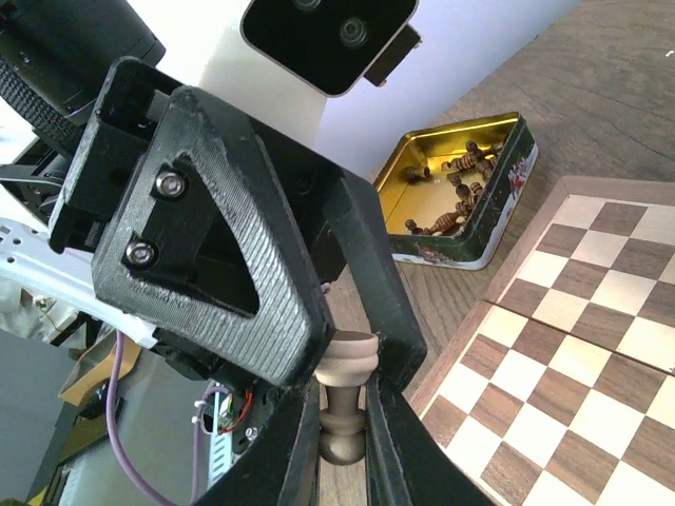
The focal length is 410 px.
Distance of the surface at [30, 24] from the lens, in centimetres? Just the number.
14.9
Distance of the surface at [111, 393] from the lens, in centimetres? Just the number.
40.2
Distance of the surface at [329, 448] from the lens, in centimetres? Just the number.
8.7
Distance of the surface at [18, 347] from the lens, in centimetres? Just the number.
312.7
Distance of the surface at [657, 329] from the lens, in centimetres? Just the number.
25.8
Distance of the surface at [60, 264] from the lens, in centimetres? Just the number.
38.8
